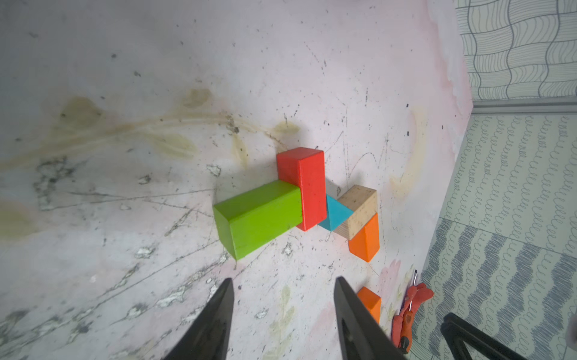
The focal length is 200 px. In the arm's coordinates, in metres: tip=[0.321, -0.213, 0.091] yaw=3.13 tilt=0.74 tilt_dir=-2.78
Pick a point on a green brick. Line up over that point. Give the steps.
Green brick: pixel (261, 213)
Spot straight below the gripper: (237, 246)
Error right in the picture ≈ 0.019 m
Error up in the picture ≈ 0.017 m
Picture right, in the arm's axes = (cos(yaw), sin(yaw)) = (cos(3.13), sin(3.13)) = (-1.000, 0.012)
Picture up, in the arm's axes = (-sin(yaw), cos(yaw)) = (-0.012, -1.000)
Move = error right × picture right + error up × picture up = 0.019 × (-1.000, 0.012) + 0.017 × (-0.012, -1.000) = (-0.019, -0.017) m
Target = tip + move = (0.321, -0.213) + (-0.019, -0.017) = (0.302, -0.230) m
Length of the move = √((-0.019)² + (-0.017)²) = 0.025 m
Lined up before moving (within 0.02 m)? 0.025 ≥ 0.02, so no
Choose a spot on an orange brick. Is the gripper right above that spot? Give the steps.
Orange brick: pixel (369, 298)
Spot straight below the gripper: (237, 246)
Error right in the picture ≈ 0.224 m
Error up in the picture ≈ -0.176 m
Picture right, in the arm's axes = (cos(yaw), sin(yaw)) = (cos(3.13), sin(3.13)) = (-1.000, 0.012)
Picture up, in the arm's axes = (-sin(yaw), cos(yaw)) = (-0.012, -1.000)
Move = error right × picture right + error up × picture up = 0.224 × (-1.000, 0.012) + (-0.176) × (-0.012, -1.000) = (-0.222, 0.179) m
Target = tip + move = (0.321, -0.213) + (-0.222, 0.179) = (0.099, -0.034) m
Length of the move = √((-0.222)² + 0.179²) = 0.285 m
Lined up (within 0.02 m)? 0.285 ≥ 0.02, so no
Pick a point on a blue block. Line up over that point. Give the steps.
Blue block: pixel (339, 213)
Spot straight below the gripper: (237, 246)
Error right in the picture ≈ 0.109 m
Error up in the picture ≈ -0.008 m (as if seen from straight overhead; perspective puts the point's pixel above the landing spot)
Picture right, in the arm's axes = (cos(yaw), sin(yaw)) = (cos(3.13), sin(3.13)) = (-1.000, 0.012)
Picture up, in the arm's axes = (-sin(yaw), cos(yaw)) = (-0.012, -1.000)
Move = error right × picture right + error up × picture up = 0.109 × (-1.000, 0.012) + (-0.008) × (-0.012, -1.000) = (-0.109, 0.009) m
Target = tip + move = (0.321, -0.213) + (-0.109, 0.009) = (0.212, -0.204) m
Length of the move = √((-0.109)² + 0.009²) = 0.109 m
Lined up before moving (within 0.02 m)? 0.109 ≥ 0.02, so no
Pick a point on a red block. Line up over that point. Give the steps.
Red block: pixel (301, 161)
Spot straight below the gripper: (237, 246)
Error right in the picture ≈ 0.054 m
Error up in the picture ≈ 0.047 m
Picture right, in the arm's axes = (cos(yaw), sin(yaw)) = (cos(3.13), sin(3.13)) = (-1.000, 0.012)
Picture up, in the arm's axes = (-sin(yaw), cos(yaw)) = (-0.012, -1.000)
Move = error right × picture right + error up × picture up = 0.054 × (-1.000, 0.012) + 0.047 × (-0.012, -1.000) = (-0.055, -0.046) m
Target = tip + move = (0.321, -0.213) + (-0.055, -0.046) = (0.266, -0.259) m
Length of the move = √((-0.055)² + (-0.046)²) = 0.072 m
Lined up before moving (within 0.02 m)? 0.072 ≥ 0.02, so no
